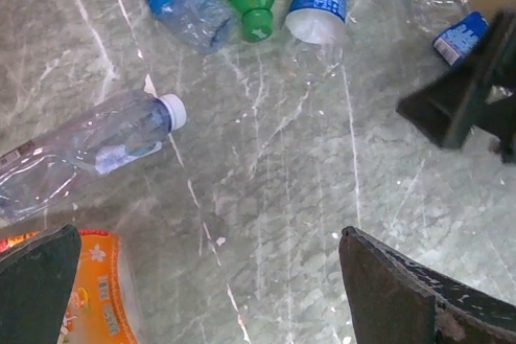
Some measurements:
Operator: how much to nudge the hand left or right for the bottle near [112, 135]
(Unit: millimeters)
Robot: 88 mm to the left
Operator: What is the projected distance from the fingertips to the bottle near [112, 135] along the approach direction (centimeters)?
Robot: about 18 cm
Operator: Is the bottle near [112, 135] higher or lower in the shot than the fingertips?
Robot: higher
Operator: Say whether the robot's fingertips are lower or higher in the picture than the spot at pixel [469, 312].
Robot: higher
